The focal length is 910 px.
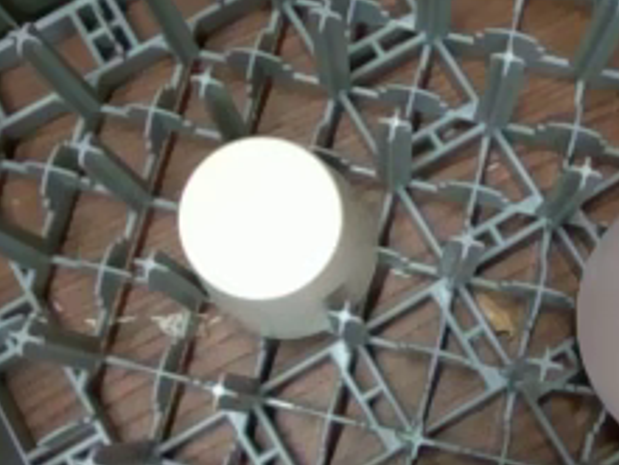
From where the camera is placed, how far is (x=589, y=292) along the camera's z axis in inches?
14.13

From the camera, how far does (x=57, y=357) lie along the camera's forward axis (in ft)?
1.320

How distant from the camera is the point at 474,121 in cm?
42.4

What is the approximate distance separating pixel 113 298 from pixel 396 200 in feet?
0.455

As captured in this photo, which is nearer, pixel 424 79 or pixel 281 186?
pixel 281 186

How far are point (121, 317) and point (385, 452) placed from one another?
136 mm

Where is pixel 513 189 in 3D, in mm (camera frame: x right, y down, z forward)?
(96, -20, 419)

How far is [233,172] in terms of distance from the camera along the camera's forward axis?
319 mm

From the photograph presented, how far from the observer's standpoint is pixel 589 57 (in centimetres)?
41.0

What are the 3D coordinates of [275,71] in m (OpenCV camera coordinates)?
(-0.015, -0.077, 0.444)

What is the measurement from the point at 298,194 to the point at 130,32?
0.574ft

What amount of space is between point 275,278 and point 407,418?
4.96 inches

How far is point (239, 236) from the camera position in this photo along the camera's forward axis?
0.316 metres

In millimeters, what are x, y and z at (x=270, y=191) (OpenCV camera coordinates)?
(-13, -14, 317)

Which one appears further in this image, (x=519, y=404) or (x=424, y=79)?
(x=424, y=79)

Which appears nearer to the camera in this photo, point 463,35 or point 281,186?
point 281,186

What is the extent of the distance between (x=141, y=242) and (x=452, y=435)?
0.170 m

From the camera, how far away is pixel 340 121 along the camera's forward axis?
0.437 m

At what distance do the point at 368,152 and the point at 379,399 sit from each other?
116mm

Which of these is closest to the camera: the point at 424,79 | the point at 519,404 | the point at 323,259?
the point at 323,259

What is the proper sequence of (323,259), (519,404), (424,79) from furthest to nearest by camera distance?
(424,79) > (519,404) > (323,259)

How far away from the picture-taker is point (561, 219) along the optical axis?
0.408m

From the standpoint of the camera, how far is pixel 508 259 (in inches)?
16.28
